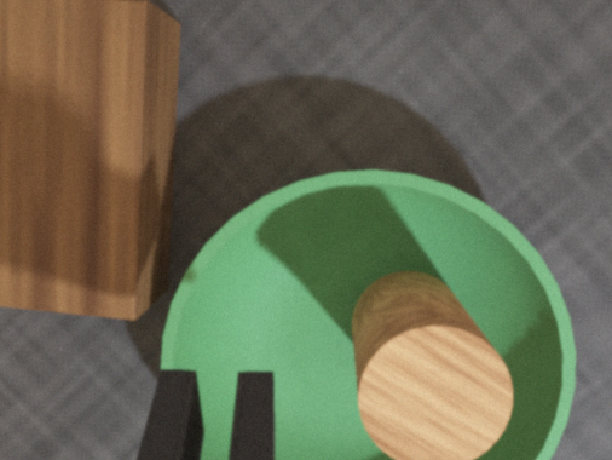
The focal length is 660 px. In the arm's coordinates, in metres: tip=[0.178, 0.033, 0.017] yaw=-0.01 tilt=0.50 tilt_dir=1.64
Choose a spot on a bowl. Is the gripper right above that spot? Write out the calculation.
Bowl: pixel (301, 332)
Going straight down, the gripper lands at: (256, 317)
Offset right in the image ≈ 0.013 m
Offset up in the image ≈ -0.005 m
Image right, in the arm's axes = (cos(yaw), sin(yaw)) = (cos(-0.01), sin(-0.01)) = (1.000, -0.010)
Image up, in the arm's axes = (-sin(yaw), cos(yaw)) = (0.010, 1.000)
Move = offset right × image right + offset up × image up = 0.013 × (1.000, -0.010) + (-0.005) × (0.010, 1.000) = (0.013, -0.005) m
New position = tip + move = (0.178, 0.033) + (0.013, -0.005) = (0.191, 0.028) m
Distance to move = √(0.013² + (-0.005)²) = 0.014 m
Lined up (within 0.02 m)? 0.014 < 0.02, so yes
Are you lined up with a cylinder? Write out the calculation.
Cylinder: pixel (426, 374)
Going straight down, the gripper lands at: (256, 317)
Offset right in the image ≈ 0.040 m
Offset up in the image ≈ 0.004 m
Image right, in the arm's axes = (cos(yaw), sin(yaw)) = (cos(-0.01), sin(-0.01)) = (1.000, -0.010)
Image up, in the arm's axes = (-sin(yaw), cos(yaw)) = (0.010, 1.000)
Move = offset right × image right + offset up × image up = 0.040 × (1.000, -0.010) + 0.004 × (0.010, 1.000) = (0.040, 0.004) m
New position = tip + move = (0.178, 0.033) + (0.040, 0.004) = (0.218, 0.037) m
Distance to move = √(0.040² + 0.004²) = 0.040 m
Lined up (within 0.02 m)? 0.040 ≥ 0.02, so no
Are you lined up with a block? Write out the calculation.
Block: pixel (78, 150)
Going straight down, the gripper lands at: (256, 317)
Offset right in the image ≈ -0.037 m
Offset up in the image ≈ 0.046 m
Image right, in the arm's axes = (cos(yaw), sin(yaw)) = (cos(-0.01), sin(-0.01)) = (1.000, -0.010)
Image up, in the arm's axes = (-sin(yaw), cos(yaw)) = (0.010, 1.000)
Move = offset right × image right + offset up × image up = -0.037 × (1.000, -0.010) + 0.046 × (0.010, 1.000) = (-0.037, 0.046) m
New position = tip + move = (0.178, 0.033) + (-0.037, 0.046) = (0.141, 0.079) m
Distance to move = √((-0.037)² + 0.046²) = 0.059 m
Lined up (within 0.02 m)? 0.059 ≥ 0.02, so no
